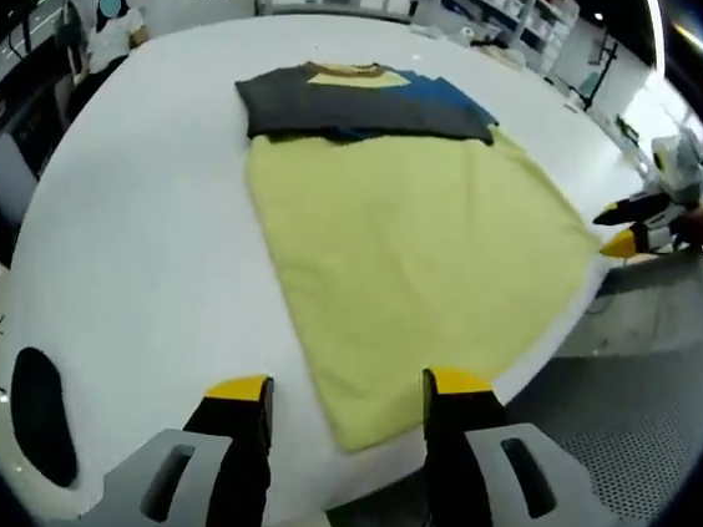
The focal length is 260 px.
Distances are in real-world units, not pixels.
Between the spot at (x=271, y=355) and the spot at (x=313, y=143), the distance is 17.7 centimetres.
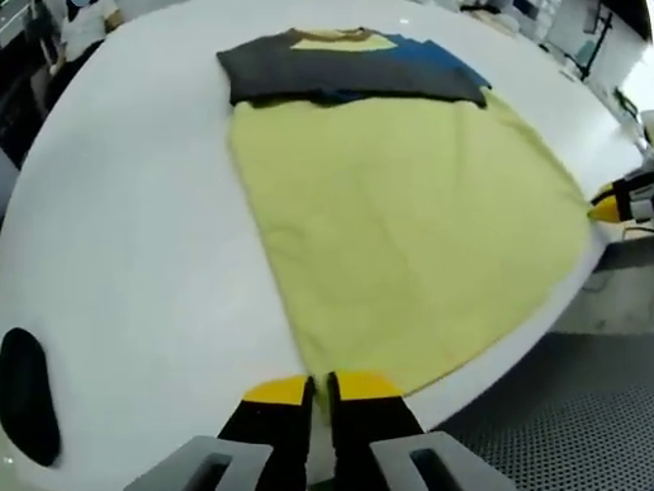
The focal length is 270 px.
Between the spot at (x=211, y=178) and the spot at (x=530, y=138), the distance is 35.3 centimetres.
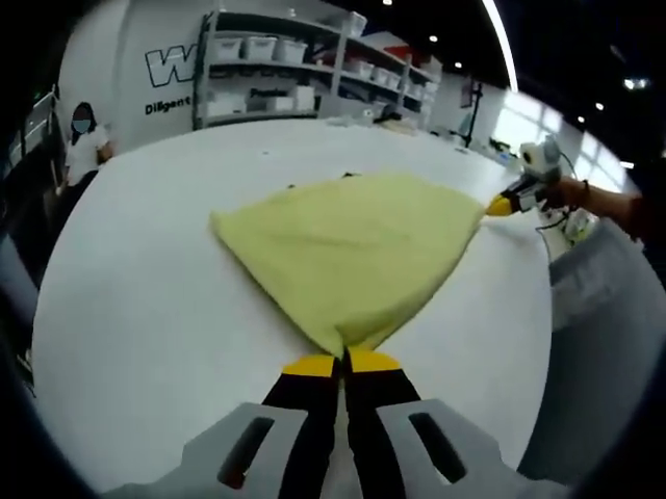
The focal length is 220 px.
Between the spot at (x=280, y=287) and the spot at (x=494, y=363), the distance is 18.3 centimetres.
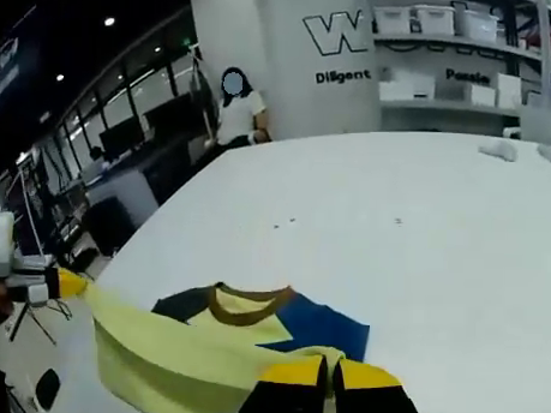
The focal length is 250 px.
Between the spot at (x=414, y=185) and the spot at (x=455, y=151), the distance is 28.3 centimetres.
